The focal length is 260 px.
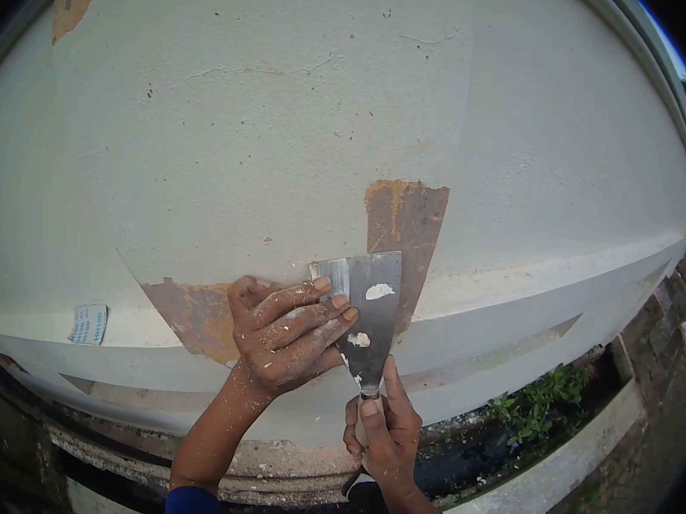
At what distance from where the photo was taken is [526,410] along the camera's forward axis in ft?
5.087

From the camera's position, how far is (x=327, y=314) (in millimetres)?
190

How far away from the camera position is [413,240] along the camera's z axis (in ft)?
0.669

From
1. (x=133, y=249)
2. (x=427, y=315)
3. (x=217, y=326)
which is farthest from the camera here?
(x=427, y=315)

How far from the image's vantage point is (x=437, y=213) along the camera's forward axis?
0.619ft

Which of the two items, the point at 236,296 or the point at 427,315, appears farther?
the point at 427,315

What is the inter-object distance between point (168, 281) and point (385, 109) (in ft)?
0.698

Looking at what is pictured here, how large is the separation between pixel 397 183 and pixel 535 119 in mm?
195

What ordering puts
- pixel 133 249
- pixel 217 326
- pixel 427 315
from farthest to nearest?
pixel 427 315 → pixel 217 326 → pixel 133 249

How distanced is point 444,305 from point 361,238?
17.1 cm

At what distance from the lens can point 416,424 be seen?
201 mm

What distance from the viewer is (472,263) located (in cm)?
33.4

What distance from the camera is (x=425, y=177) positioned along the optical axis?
0.547 feet

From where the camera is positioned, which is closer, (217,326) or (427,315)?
(217,326)

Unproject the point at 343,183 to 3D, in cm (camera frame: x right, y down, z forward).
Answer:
(0.0, -4.7, 16.2)

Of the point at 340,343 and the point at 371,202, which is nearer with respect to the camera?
the point at 371,202

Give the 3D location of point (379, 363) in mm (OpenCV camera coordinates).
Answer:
(31, 91, 211)

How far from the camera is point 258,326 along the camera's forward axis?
179 millimetres

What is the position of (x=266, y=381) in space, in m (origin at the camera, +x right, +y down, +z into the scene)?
(-0.068, 0.112, 0.211)

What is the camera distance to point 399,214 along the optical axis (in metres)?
0.184

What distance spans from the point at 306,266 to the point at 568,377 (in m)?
2.555

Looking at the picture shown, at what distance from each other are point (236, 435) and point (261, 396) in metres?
0.075

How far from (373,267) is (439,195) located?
75mm
